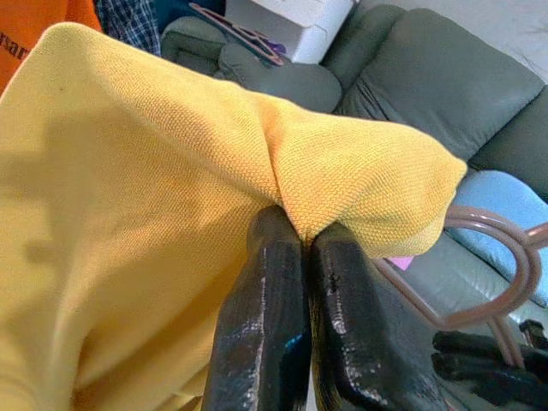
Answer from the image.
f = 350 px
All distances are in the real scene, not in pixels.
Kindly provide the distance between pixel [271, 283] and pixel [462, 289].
I get 98.8 cm.
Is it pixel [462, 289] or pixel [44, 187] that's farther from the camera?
The farther one is pixel [462, 289].
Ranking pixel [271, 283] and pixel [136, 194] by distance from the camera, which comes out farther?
Pixel [136, 194] is further away.
